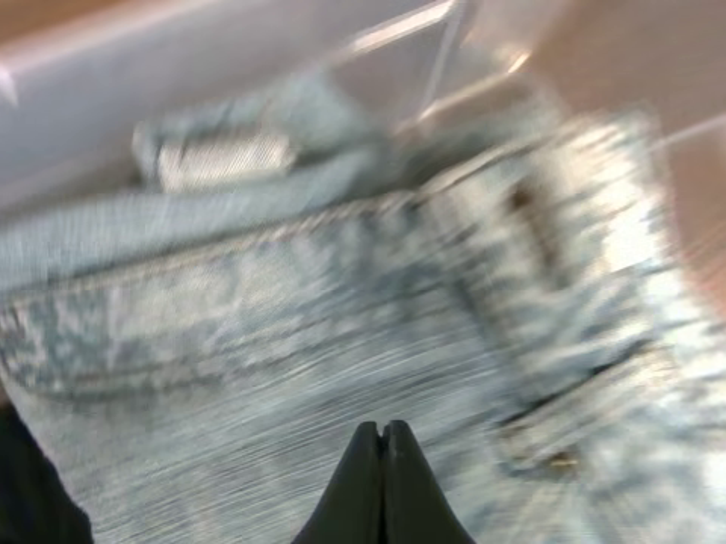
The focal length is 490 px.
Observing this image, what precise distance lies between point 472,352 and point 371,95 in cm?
17.6

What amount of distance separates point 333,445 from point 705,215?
277 millimetres

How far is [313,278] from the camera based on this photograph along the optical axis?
138 mm

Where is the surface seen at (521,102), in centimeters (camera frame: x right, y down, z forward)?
(9.1, -9.7, 27.6)

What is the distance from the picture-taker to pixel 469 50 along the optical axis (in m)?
0.277

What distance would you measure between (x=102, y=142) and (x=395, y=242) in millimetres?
97

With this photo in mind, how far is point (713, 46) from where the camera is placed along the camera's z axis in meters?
0.300

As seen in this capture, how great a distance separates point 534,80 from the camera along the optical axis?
281mm

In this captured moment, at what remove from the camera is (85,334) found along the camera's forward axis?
0.131 meters

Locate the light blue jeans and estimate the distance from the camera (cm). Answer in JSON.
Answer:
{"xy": [251, 348], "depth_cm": 13.6}

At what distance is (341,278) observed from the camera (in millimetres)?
139

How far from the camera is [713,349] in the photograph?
0.138m

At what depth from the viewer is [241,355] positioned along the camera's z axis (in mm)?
135

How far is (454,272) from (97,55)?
0.111 metres

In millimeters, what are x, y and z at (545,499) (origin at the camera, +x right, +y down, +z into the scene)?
(51, 64, 134)
